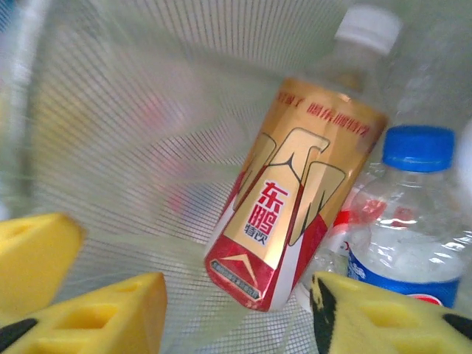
<question>Does the blue-capped bottle near (413, 222) come after or before the image centre in a right-to-left scan? Answer in JSON.</question>
<answer>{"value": "before"}</answer>
<question>If the gold-labelled bottle near (291, 192) and the blue-capped bottle near (413, 222) were packed in a box in reverse order from how the photo shows them, which side would the gold-labelled bottle near (291, 192) be on, left or right? Answer in JSON.</question>
<answer>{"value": "right"}</answer>
